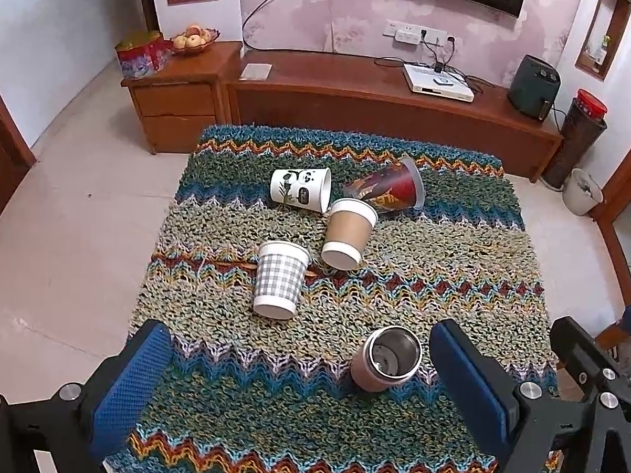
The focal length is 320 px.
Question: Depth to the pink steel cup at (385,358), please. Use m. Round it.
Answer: 0.38

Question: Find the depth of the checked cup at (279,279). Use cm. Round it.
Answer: 39

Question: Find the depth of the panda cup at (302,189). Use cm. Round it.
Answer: 48

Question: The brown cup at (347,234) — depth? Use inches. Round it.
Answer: 17

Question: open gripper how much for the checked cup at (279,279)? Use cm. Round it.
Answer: 6

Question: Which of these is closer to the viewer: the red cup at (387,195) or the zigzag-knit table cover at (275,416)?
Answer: zigzag-knit table cover

